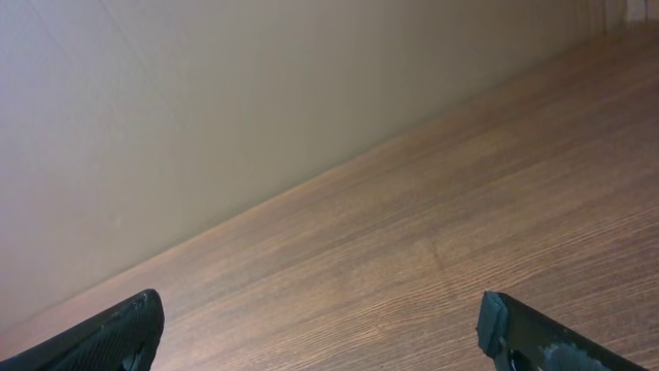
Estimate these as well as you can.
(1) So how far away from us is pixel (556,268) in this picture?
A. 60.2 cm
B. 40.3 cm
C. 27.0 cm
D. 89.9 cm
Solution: C.
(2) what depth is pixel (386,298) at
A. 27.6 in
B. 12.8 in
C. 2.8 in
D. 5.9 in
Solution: B.
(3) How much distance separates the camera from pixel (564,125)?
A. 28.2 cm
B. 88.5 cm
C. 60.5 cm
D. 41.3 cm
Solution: D.
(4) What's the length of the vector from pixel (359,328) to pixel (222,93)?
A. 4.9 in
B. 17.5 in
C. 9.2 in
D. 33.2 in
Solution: B.
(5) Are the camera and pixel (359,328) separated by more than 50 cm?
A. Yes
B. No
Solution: B.
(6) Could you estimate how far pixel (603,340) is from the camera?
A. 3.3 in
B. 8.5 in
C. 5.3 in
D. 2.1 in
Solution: B.
